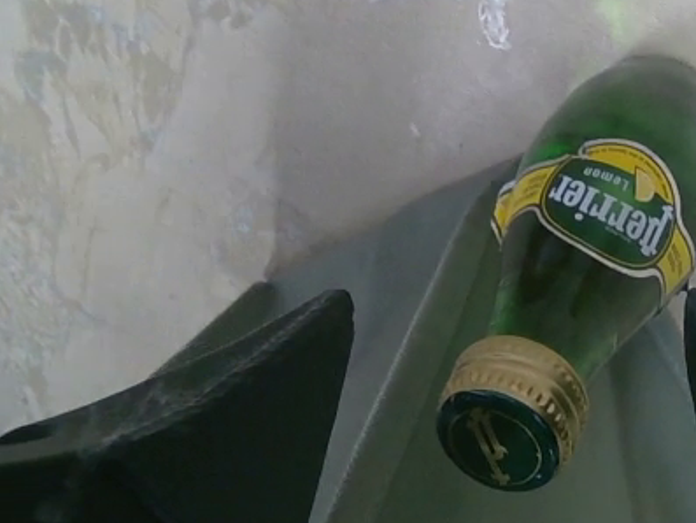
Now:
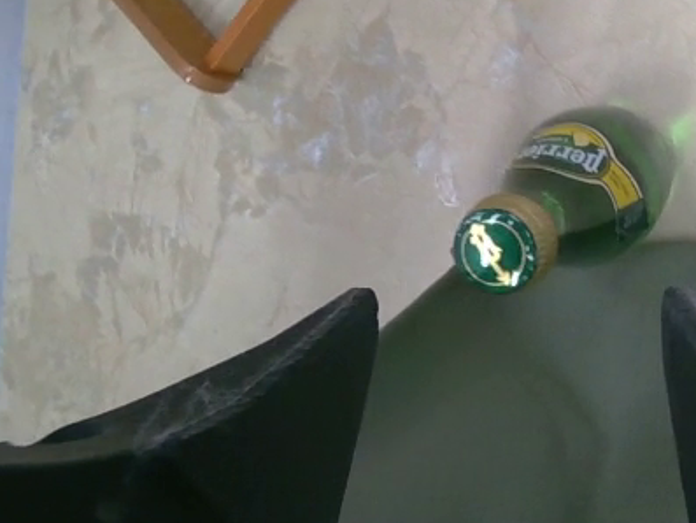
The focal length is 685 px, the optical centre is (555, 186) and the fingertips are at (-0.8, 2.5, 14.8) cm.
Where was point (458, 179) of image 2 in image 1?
[511, 13]
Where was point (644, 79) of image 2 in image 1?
out of view
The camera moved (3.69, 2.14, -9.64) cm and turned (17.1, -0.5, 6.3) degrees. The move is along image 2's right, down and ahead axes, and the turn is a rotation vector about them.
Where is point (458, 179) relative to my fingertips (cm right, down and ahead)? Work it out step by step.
Same point in image 1: (511, 13)
Lens distortion: small
With the camera's turn undone = (511, 13) rotated by (-17.1, 0.5, -6.3) degrees = (511, 226)
Parallax in x = 511 - 458 = 53 px
Pixels from centre = 511 - 555 = -44 px
Depth = (focal length · move right - pixels from centre · move ahead) / parallax = (685 · 3.69 - (-44) · (-9.64)) / 53 = (2527.65 - 424.16) / 53 = 2103.49 / 53 = 39.7 cm
Right of the camera = (x - centre x) · depth / focal length = (458 - 555) · 39.7 / 685 = -5.6 cm
Down from the camera = (y - centre y) · depth / focal length = (179 - 186) · 39.7 / 685 = -0.4 cm
Offset = (right, down, depth) - fingertips = (-5.6, -0.4, 39.7) - (-0.8, 2.5, 14.8) = (-4.8, -2.9, 24.9) cm
Between the fingers? no
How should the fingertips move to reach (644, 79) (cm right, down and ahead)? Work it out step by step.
Same point in image 1: out of view, so can't triangulate
Estimated depth ≈ 35.8 cm
Right of the camera = (x - centre x) · depth / focal length = (644 - 555) · 35.8 / 685 = 4.7 cm
Down from the camera = (y - centre y) · depth / focal length = (79 - 186) · 35.8 / 685 = -5.6 cm
Offset = (right, down, depth) - fingertips = (4.7, -5.6, 35.8) - (-0.8, 2.5, 14.8) = (5.5, -8.1, 21.0) cm
Between the fingers? no
